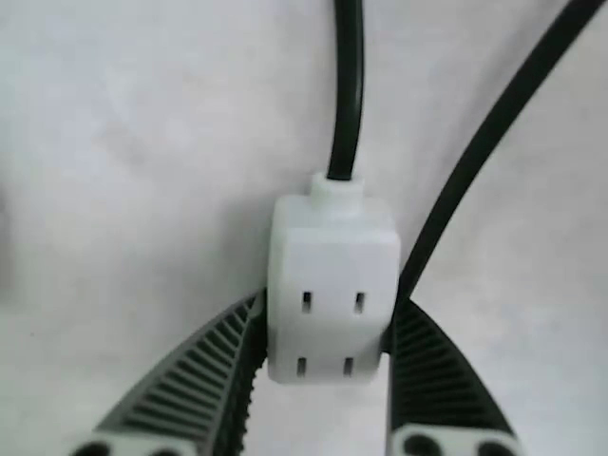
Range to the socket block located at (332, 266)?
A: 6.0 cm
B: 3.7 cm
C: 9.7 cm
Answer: C
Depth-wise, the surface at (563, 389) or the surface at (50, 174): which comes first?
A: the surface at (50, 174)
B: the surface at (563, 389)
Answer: A
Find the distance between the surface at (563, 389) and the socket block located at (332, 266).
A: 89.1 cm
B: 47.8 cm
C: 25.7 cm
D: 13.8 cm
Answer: D
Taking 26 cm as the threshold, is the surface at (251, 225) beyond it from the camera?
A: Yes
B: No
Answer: B
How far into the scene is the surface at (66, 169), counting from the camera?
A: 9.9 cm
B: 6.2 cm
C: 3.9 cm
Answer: A
